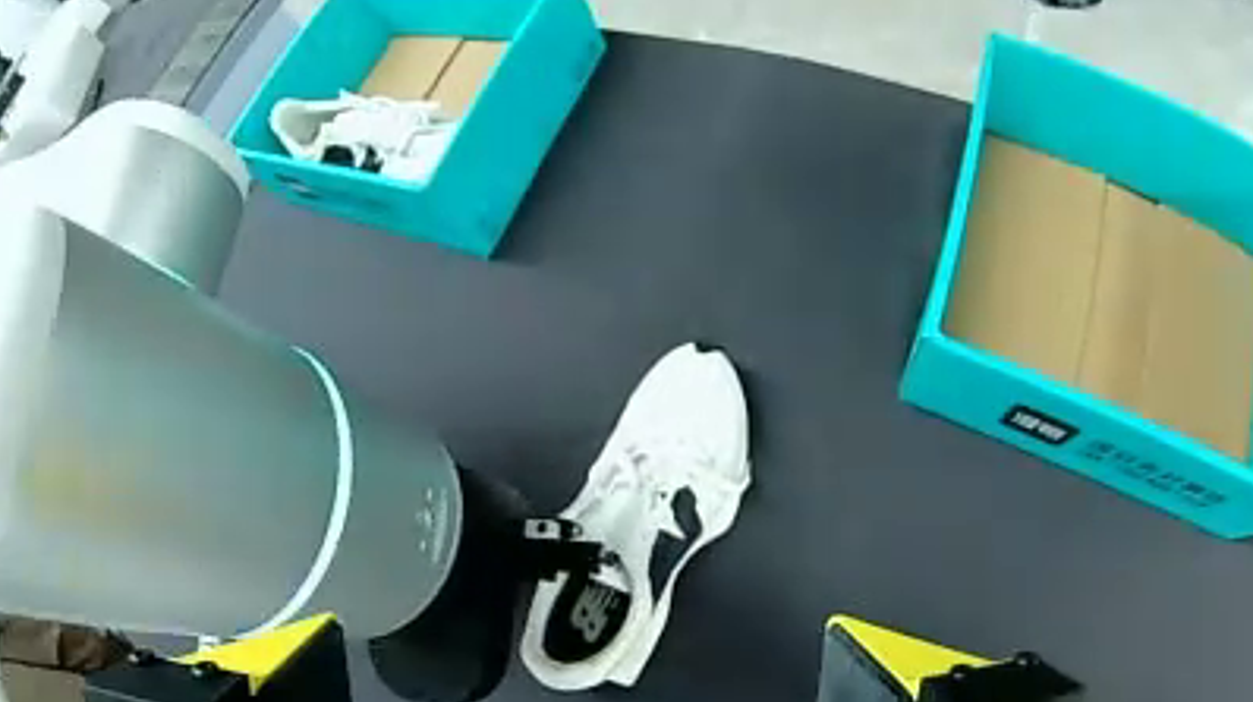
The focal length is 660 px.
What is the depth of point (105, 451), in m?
0.108
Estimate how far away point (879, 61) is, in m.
1.472
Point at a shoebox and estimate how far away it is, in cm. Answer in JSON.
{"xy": [451, 20], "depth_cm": 76.4}
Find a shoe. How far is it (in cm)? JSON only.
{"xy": [669, 480], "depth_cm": 47.7}
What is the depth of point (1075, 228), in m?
0.481
